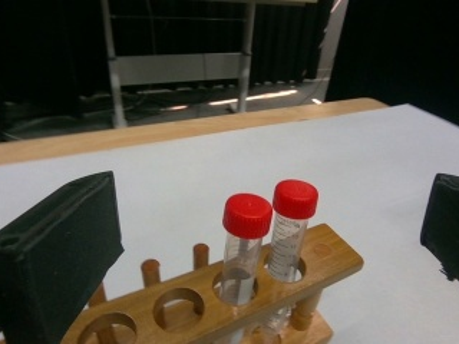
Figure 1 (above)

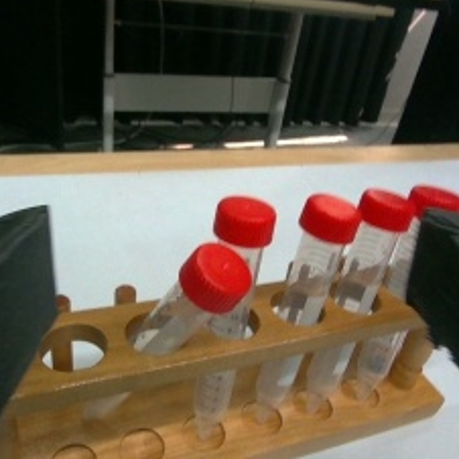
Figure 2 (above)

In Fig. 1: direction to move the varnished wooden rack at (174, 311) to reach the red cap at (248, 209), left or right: right
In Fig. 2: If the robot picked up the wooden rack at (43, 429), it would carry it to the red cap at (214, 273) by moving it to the right in the frame.
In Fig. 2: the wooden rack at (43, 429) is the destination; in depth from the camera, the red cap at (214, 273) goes farther
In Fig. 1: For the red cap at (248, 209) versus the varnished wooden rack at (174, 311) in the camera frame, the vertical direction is up.
